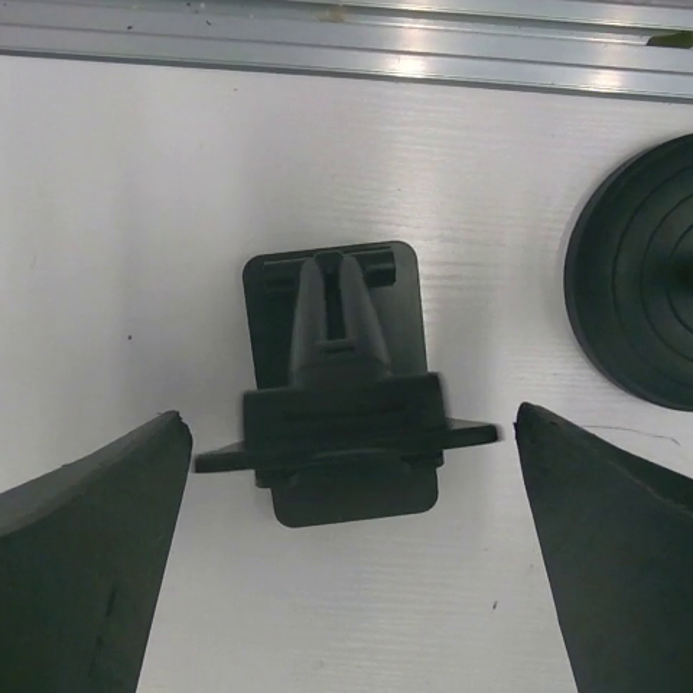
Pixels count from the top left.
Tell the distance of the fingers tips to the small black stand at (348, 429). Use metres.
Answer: 0.019 m away.
